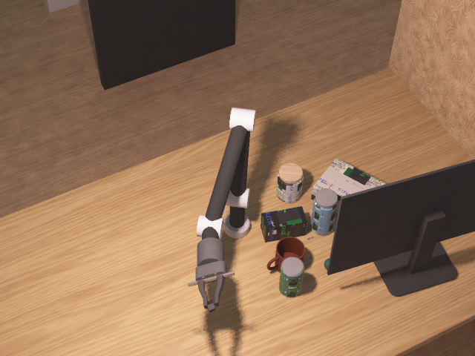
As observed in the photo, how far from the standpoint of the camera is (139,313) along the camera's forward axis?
94.73 inches

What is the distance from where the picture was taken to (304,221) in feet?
8.283

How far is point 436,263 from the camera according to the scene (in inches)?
98.91

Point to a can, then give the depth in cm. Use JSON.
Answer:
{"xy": [291, 277], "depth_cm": 235.3}

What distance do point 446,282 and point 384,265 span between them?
0.188 metres

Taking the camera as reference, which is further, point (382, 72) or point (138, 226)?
point (382, 72)

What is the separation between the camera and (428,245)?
7.829 ft

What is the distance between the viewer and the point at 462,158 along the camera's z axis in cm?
278.1

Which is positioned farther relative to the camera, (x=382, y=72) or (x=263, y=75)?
(x=263, y=75)

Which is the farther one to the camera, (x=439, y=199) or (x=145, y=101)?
(x=145, y=101)

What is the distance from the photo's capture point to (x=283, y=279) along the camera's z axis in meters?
2.387

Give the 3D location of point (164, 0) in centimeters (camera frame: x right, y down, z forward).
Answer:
(-31.8, -77.3, 365.8)

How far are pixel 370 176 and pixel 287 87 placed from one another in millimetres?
1349

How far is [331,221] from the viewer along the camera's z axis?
8.295 ft

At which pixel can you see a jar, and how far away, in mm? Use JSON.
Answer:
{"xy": [323, 211], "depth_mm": 2481}

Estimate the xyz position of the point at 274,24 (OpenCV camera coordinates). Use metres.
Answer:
(0.183, -0.766, 4.181)

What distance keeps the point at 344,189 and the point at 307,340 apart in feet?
1.661

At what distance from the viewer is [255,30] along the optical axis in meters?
4.149

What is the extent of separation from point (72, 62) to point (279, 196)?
5.688ft
